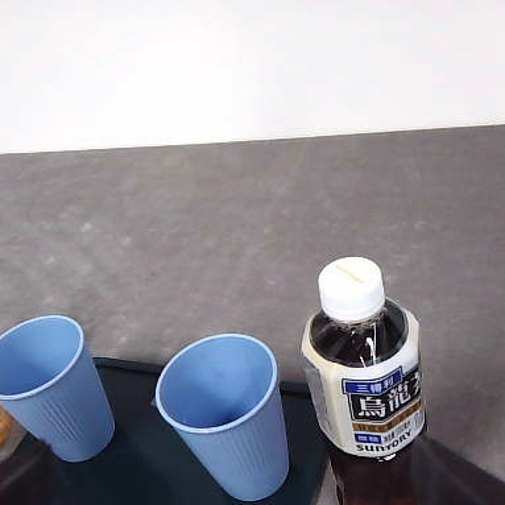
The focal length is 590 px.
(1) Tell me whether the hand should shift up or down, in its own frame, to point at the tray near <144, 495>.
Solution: down
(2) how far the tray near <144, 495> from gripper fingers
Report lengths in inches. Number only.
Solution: 14.3
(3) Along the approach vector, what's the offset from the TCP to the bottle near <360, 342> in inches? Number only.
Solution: 6.5
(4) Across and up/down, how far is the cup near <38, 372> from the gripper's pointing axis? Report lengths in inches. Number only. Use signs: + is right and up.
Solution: (-6.2, -5.9)
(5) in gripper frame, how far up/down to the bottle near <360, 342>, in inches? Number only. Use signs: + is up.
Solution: -1.9
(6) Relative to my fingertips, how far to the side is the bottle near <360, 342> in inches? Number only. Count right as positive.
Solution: 2.5
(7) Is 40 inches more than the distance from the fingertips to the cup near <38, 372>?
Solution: Yes.
